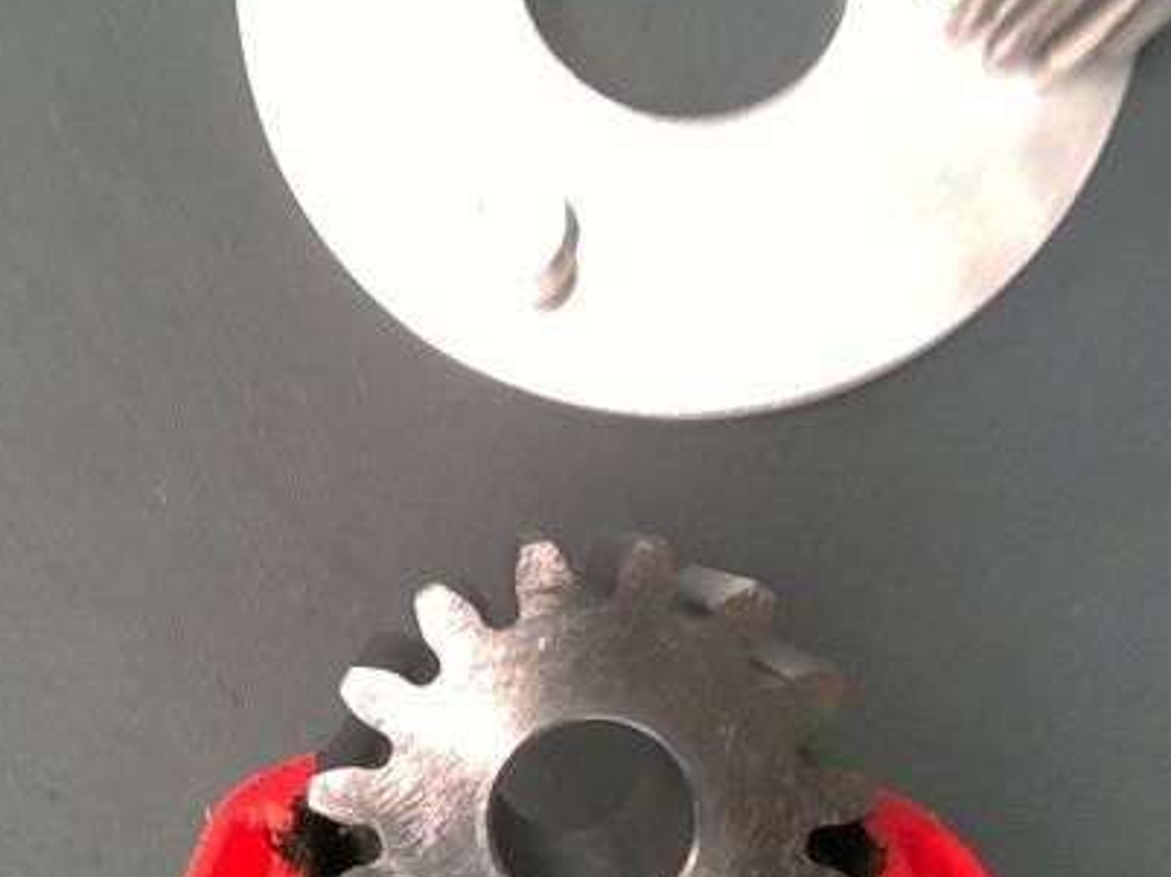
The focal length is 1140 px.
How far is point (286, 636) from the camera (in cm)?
17.3
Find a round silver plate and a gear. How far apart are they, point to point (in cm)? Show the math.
Round silver plate: pixel (610, 257), depth ≈ 16.8 cm
Gear: pixel (656, 651), depth ≈ 8.0 cm
Gap across the image ≈ 5.0 cm
Depth gap = 16.8 − 8.0 = 8.8 cm
Total distance = √(gap across the image² + depth gap²) = √(5.0² + 8.8²) = 10.1 cm
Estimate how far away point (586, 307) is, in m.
0.17
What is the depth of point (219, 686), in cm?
17.3
